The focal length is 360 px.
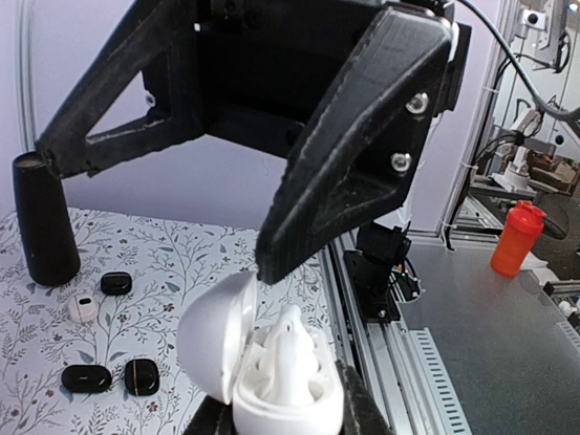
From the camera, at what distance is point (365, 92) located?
7.6cm

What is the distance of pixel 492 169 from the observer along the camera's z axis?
128.8 cm

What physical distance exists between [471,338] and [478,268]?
24.8 centimetres

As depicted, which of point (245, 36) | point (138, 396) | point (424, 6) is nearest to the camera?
point (245, 36)

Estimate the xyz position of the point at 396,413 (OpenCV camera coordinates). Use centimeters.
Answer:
(13.9, 25.7, 40.7)

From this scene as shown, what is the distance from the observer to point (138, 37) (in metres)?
0.098

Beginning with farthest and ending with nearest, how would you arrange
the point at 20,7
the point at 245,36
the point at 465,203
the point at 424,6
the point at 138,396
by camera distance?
the point at 465,203, the point at 20,7, the point at 138,396, the point at 424,6, the point at 245,36

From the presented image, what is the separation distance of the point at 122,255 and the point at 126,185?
0.207 metres

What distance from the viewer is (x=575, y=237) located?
2.812 meters

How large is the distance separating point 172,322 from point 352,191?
1.537ft

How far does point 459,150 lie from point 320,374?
31.01 inches

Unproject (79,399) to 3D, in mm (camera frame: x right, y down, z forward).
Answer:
(-258, 228, 350)

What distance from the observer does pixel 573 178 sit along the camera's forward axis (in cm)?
386.7

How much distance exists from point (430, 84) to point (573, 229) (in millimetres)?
4137

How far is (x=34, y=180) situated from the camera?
16.47 inches

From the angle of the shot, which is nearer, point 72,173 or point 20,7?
point 72,173

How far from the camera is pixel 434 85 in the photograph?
9.0 centimetres

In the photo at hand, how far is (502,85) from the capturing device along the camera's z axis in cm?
64.6

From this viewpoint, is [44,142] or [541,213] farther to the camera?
[541,213]

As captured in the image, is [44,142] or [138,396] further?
[138,396]

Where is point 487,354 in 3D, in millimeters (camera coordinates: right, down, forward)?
(329, 233, 509)

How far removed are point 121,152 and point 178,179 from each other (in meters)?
0.665

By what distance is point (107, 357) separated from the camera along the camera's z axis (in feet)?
1.369
